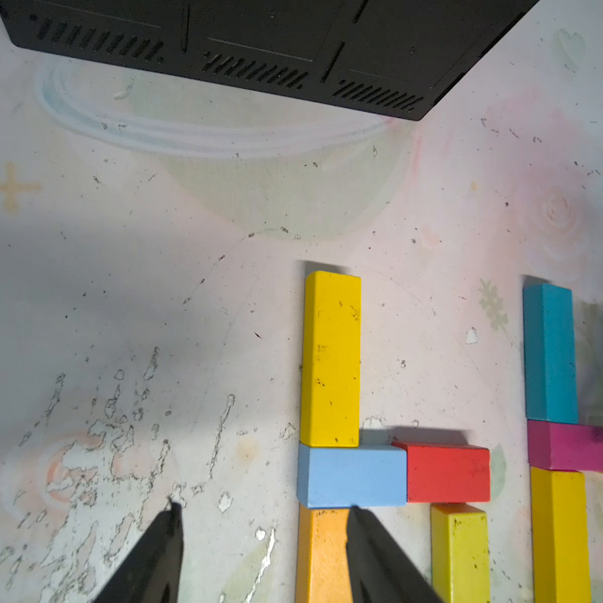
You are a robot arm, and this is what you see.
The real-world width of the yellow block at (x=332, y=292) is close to 3.2 centimeters.
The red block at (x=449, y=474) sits 19.9 centimeters from the camera.
